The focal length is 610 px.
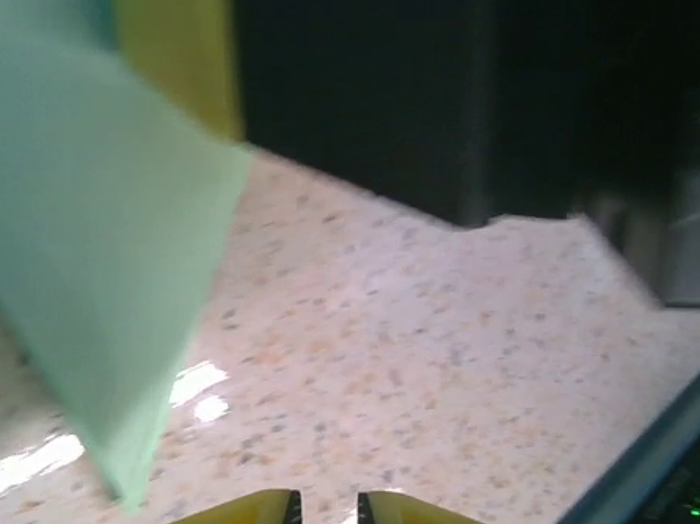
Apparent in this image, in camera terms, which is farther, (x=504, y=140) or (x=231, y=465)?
(x=231, y=465)

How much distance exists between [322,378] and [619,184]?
0.094 meters

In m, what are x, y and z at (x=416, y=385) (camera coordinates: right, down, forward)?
(0.019, 0.036, 0.179)

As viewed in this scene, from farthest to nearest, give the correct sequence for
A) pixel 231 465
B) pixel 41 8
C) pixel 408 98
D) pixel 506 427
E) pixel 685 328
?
pixel 685 328 → pixel 506 427 → pixel 231 465 → pixel 41 8 → pixel 408 98

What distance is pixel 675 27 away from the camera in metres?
0.069

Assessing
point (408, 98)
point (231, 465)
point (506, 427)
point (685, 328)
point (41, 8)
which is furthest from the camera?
point (685, 328)

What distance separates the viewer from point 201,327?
12.7 cm

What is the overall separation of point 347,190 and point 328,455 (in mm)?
69

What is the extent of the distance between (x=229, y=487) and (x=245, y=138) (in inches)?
3.54

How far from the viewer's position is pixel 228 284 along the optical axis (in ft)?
0.428

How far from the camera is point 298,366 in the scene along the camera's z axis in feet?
0.482

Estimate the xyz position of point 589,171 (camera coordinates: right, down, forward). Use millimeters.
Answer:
(31, -12, 81)

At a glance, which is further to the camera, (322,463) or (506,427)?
(506,427)

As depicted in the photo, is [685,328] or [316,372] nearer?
[316,372]

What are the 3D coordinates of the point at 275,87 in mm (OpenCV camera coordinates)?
(-9, -22, 78)

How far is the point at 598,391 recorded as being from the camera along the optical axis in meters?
0.261

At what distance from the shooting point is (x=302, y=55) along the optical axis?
76 mm

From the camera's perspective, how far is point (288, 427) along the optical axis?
0.484 feet

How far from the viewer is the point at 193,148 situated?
0.121m

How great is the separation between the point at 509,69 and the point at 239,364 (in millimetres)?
87

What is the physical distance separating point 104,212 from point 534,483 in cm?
19.6

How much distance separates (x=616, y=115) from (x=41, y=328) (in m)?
0.097

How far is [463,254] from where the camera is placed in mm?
184
